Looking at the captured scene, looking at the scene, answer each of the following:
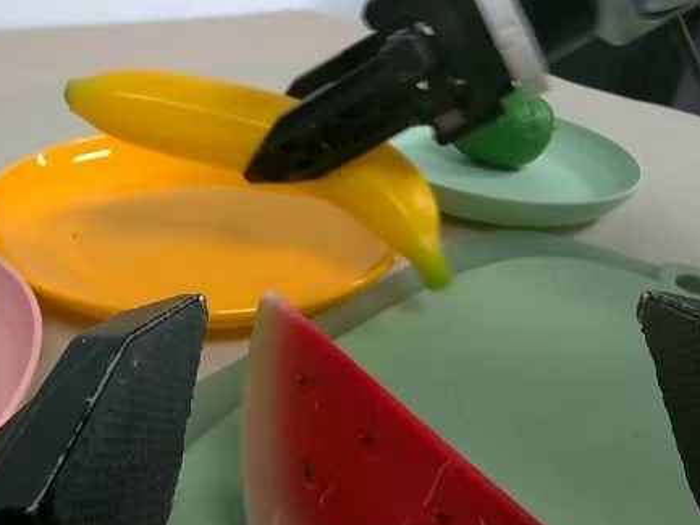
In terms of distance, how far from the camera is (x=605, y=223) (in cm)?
38.2

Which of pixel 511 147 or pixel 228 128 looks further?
pixel 511 147

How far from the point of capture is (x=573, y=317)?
0.931ft

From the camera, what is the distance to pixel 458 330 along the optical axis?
26.6 cm

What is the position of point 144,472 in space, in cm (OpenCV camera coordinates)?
(-2.4, 2.5, 7.6)

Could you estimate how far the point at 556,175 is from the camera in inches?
16.74

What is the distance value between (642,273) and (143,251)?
24.3 centimetres

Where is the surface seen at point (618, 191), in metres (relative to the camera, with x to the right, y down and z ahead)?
(0.164, -0.044, 0.386)

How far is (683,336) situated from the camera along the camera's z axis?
9.0 centimetres

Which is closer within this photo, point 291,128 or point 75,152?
point 291,128

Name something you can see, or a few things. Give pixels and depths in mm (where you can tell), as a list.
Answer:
- mint plate [577, 181]: 420 mm
- dark-green fruit [505, 133]

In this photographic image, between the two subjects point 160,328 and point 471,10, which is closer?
point 160,328

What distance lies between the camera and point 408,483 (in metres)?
0.11

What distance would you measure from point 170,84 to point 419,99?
109 millimetres

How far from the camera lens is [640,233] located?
0.38 meters

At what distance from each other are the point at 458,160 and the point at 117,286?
9.86 inches

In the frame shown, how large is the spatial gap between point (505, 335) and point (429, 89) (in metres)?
0.11

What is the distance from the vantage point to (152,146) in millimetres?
274
